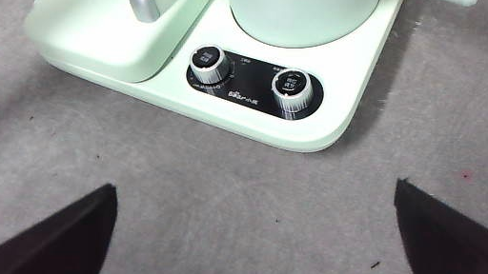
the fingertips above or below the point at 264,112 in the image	Below.
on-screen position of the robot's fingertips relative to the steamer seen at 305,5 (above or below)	Below.
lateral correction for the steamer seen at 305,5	Right 0.041m.
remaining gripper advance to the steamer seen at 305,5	0.255m.
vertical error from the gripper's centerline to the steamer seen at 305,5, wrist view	Up 0.012m.
